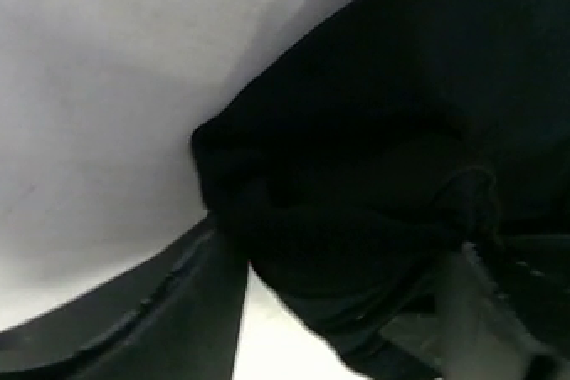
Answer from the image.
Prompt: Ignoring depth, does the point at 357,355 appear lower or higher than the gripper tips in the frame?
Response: In the frame, the point at 357,355 appears lower than the gripper tips.

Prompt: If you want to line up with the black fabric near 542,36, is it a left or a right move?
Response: It's right for the black fabric near 542,36.

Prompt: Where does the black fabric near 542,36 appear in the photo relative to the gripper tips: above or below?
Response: The black fabric near 542,36 appears above the gripper tips in the photo.

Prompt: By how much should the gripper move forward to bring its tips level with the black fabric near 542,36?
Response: Around 1.2 inches forward.

